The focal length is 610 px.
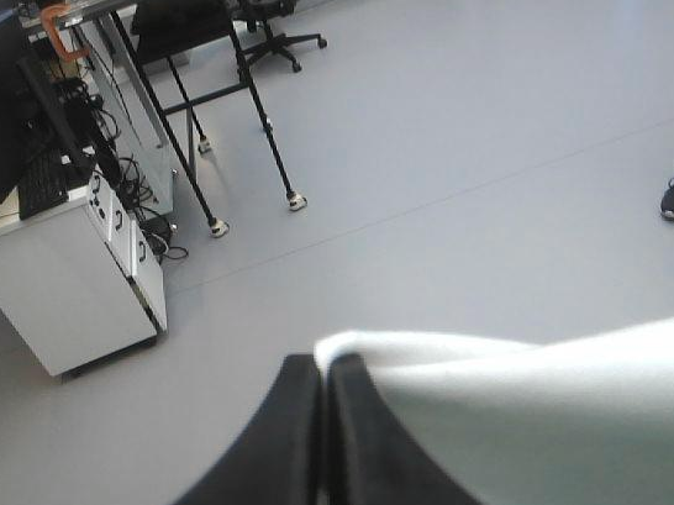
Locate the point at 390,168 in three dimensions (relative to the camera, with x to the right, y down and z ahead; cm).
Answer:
(23.4, -36.7, 265.4)

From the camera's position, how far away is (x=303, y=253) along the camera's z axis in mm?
2326

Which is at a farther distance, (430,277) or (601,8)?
(601,8)

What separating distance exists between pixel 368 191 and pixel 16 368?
1.507 meters

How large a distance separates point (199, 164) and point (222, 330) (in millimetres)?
1402

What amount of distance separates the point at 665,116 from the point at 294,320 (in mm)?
1645

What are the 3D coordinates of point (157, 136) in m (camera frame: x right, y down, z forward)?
(-0.927, -0.601, 3.124)

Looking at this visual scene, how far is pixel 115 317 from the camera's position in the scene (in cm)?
200.4

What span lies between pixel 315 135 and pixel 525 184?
3.953ft

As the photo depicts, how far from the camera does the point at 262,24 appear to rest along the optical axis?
3.915 metres

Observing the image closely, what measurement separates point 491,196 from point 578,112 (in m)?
0.664

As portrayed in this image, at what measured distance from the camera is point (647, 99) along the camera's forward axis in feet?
8.338

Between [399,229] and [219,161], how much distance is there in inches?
52.16

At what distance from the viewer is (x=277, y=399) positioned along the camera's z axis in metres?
0.096

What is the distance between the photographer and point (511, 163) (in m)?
2.429

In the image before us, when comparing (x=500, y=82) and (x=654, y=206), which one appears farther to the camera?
(x=500, y=82)

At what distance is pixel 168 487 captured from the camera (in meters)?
1.650

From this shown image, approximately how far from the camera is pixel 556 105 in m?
2.698

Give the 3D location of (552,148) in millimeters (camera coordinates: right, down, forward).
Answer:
(848, -410, 2430)

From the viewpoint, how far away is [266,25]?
390.4 cm
